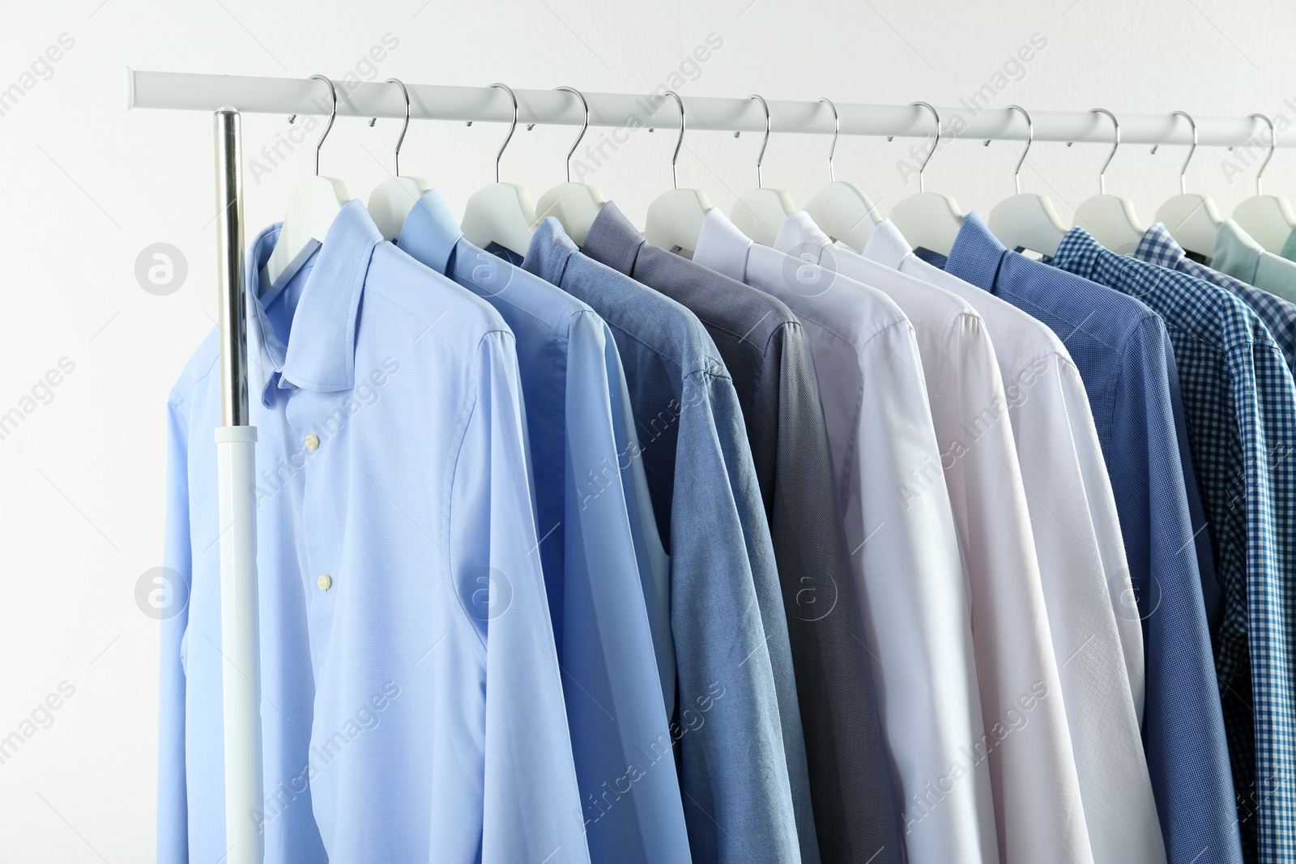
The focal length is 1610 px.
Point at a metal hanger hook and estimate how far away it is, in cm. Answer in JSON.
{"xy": [330, 119], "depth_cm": 93.4}
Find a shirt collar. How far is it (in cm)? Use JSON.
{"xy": [330, 306], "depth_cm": 90.9}
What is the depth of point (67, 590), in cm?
138.4
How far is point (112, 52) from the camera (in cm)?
136.6
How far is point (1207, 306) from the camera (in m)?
0.949
